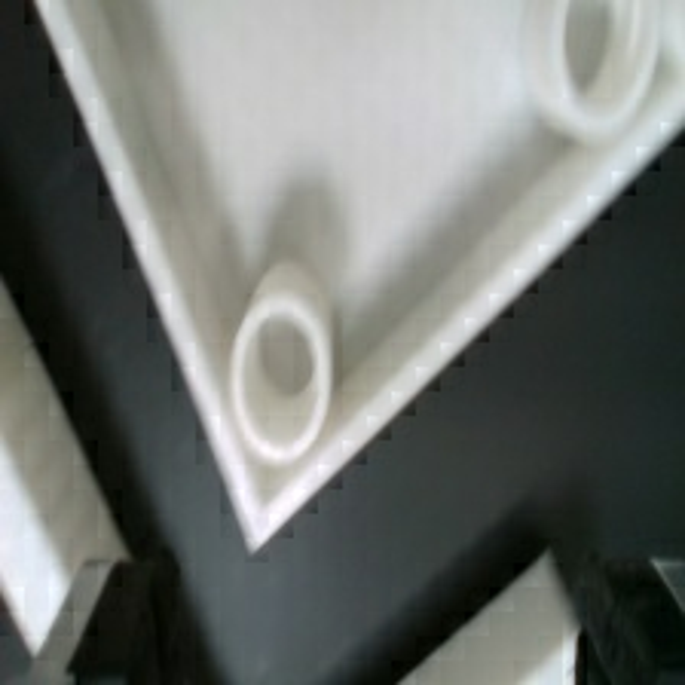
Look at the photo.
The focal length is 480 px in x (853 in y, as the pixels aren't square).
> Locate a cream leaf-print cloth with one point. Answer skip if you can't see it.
skip
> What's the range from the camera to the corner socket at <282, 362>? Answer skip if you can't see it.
18.5 cm.
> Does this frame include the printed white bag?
No.
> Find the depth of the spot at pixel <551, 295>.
18.7 cm.
